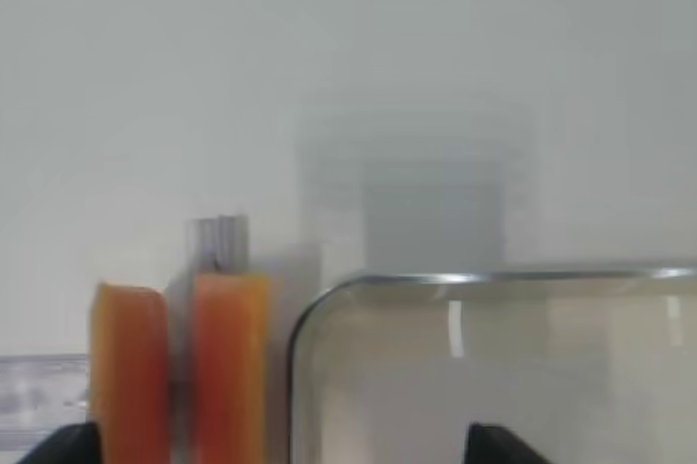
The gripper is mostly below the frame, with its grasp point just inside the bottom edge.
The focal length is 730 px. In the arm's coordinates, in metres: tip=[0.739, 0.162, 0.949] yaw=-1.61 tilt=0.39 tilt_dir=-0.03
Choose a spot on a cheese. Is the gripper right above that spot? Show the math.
Cheese: at (230, 421)
Where the gripper would land: (280, 361)
Gap right in the image ≈ -0.014 m
Gap up in the image ≈ -0.009 m
Image right, in the arm's axes = (cos(yaw), sin(yaw)) = (cos(-1.61), sin(-1.61)) = (-0.039, -0.999)
Image up, in the arm's axes = (-sin(yaw), cos(yaw)) = (0.999, -0.039)
Move = gap right * image right + gap up * image up = -0.014 * (-0.039, -0.999) + (-0.009) * (0.999, -0.039) = (-0.008, 0.014) m
New position = tip + move = (0.739, 0.162) + (-0.008, 0.014) = (0.731, 0.176) m
Length of the move = sqrt((-0.008)^2 + 0.014^2) = 0.016 m
Lined up (within 0.02 m)? 0.016 < 0.02, so yes
